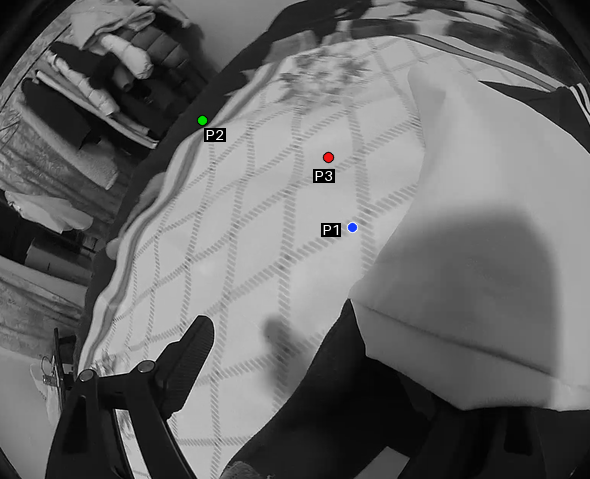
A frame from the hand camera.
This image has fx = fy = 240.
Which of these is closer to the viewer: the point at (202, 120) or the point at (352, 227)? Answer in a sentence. Comparing the point at (202, 120) with the point at (352, 227), the nearer to the camera is the point at (352, 227).
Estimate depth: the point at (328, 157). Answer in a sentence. Along the camera's viewing axis, the point at (328, 157) is 0.175 meters out.
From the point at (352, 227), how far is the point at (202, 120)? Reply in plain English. Straight-line distance, the point at (352, 227) to the point at (202, 120): 0.302 meters.
